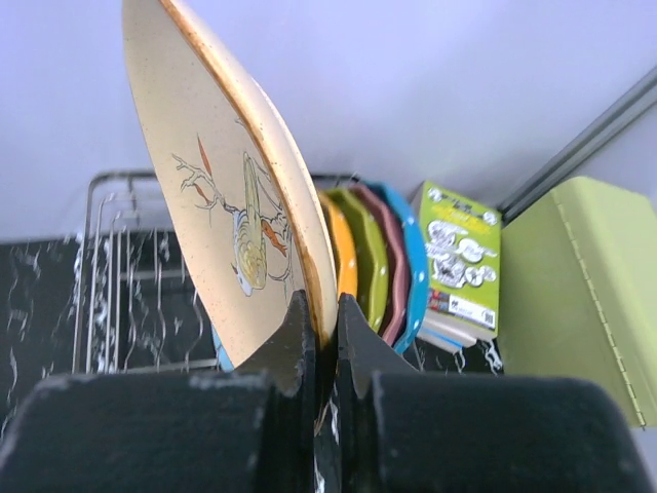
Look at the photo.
Prompt: Need the closer of the spot at (423, 79) and the spot at (408, 193) to the camera.
Response: I'd say the spot at (423, 79).

Prompt: which is nearer, the spot at (75, 332) or the spot at (456, 334)
Response: The spot at (75, 332), it seems.

Prompt: How far is the spot at (474, 354) from me, looking through this camera?
Response: I'd say 55.7 centimetres.

Prompt: distance camera the spot at (501, 290)
Response: Somewhere near 57.3 centimetres.

